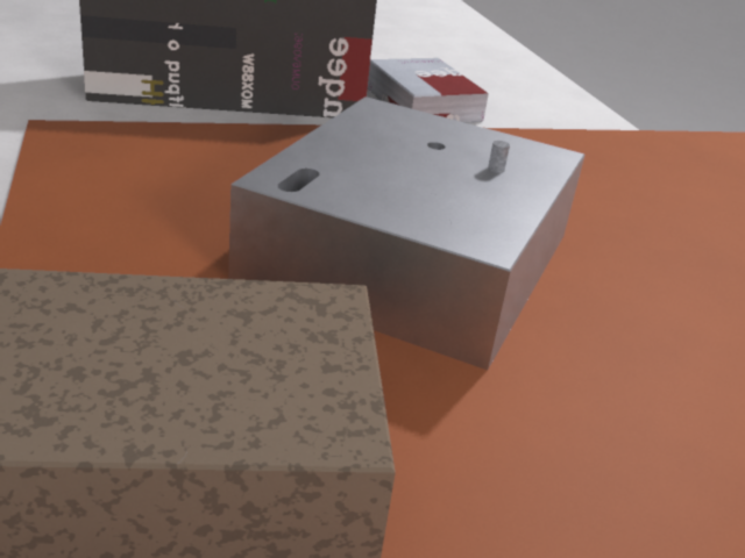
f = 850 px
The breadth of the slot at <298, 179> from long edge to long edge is 8 millimetres.
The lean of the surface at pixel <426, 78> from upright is 90 degrees.
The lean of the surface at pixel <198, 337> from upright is 90 degrees.
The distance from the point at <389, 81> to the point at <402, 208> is 202 millimetres.
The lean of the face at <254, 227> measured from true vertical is 0 degrees.
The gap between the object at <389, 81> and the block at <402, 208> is 75 millimetres.
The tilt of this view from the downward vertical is 59 degrees.
